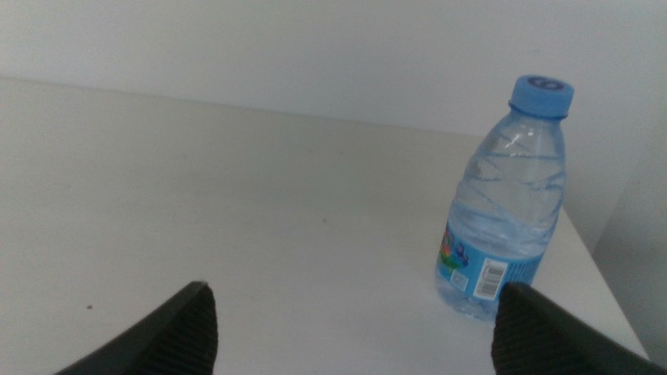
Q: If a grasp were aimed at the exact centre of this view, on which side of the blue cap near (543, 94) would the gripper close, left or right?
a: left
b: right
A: a
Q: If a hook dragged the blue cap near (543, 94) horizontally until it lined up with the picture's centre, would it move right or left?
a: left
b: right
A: a
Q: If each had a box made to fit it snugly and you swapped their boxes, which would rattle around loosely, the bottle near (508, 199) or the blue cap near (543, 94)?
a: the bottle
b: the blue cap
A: b
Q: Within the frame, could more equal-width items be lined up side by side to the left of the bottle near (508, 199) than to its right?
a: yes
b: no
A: a
